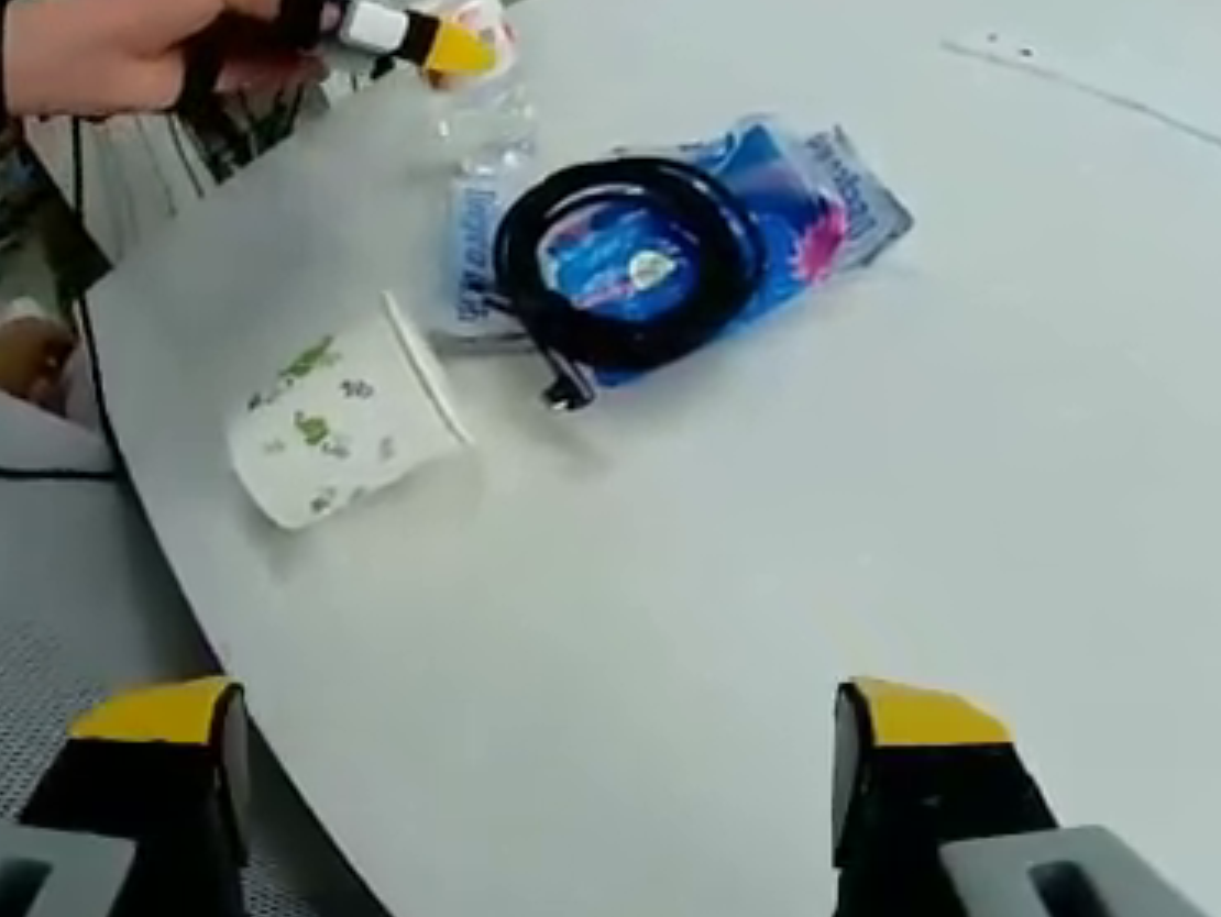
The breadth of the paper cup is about 56 millimeters.
